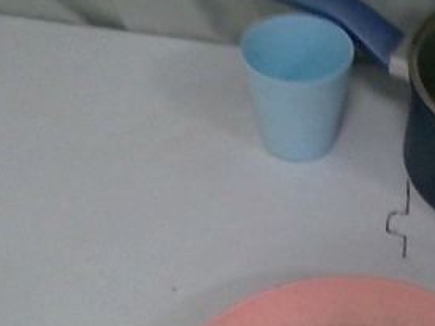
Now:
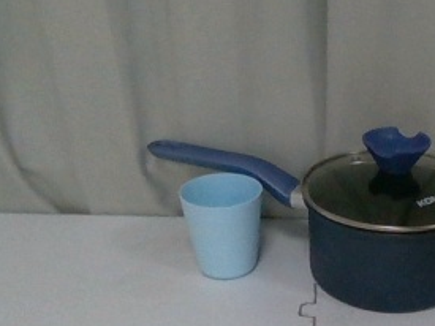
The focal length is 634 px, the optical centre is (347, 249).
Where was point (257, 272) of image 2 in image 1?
[335, 153]
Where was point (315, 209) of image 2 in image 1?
[424, 101]
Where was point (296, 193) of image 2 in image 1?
[398, 59]
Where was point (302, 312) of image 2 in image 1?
[391, 227]
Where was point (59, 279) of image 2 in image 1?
[87, 138]
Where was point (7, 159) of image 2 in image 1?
out of view
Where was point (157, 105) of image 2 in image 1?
out of view
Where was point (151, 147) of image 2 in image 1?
out of view
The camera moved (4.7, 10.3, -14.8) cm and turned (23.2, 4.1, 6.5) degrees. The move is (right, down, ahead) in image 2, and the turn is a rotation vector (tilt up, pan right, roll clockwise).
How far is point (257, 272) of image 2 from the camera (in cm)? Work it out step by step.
Same point in image 1: (335, 153)
Lens distortion: small
Corrected for the turn = (335, 153) rotated by (-23.2, -4.1, -6.5) degrees = (292, 418)
Shift in y = 418 - 272 = 146 px
Pixels from centre = 418 - 249 = 169 px
Depth = (focal length * move down - pixels from centre * move ahead) / shift = (634 * 10.3 - 169 * (-14.8)) / 146 = (6530.2 - (-2501.2)) / 146 = 9031.4 / 146 = 61.9 cm
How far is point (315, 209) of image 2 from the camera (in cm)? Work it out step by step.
Same point in image 1: (424, 101)
Lens distortion: small
Corrected for the turn = (424, 101) rotated by (-23.2, -4.1, -6.5) degrees = (375, 356)
Shift in y = 356 - 209 = 147 px
Pixels from centre = 356 - 249 = 107 px
Depth = (focal length * move down - pixels from centre * move ahead) / shift = (634 * 10.3 - 107 * (-14.8)) / 147 = (6530.2 - (-1583.6)) / 147 = 8113.8 / 147 = 55.2 cm
